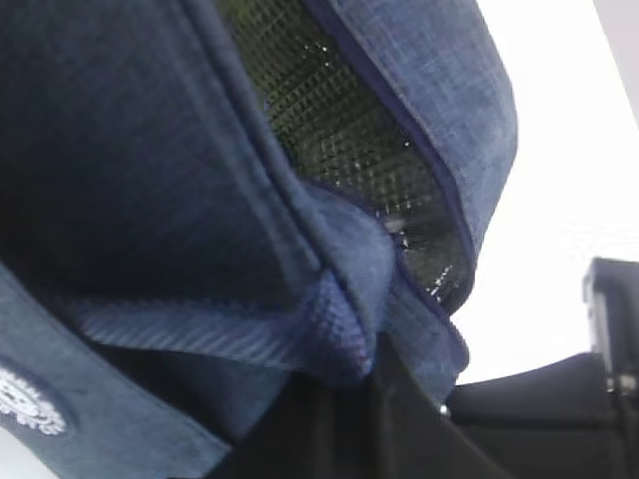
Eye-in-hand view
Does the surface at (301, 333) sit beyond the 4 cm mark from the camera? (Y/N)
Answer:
Y
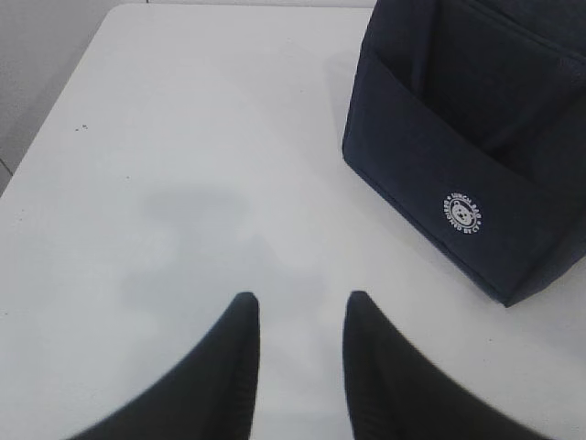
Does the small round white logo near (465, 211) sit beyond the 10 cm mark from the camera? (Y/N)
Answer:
Y
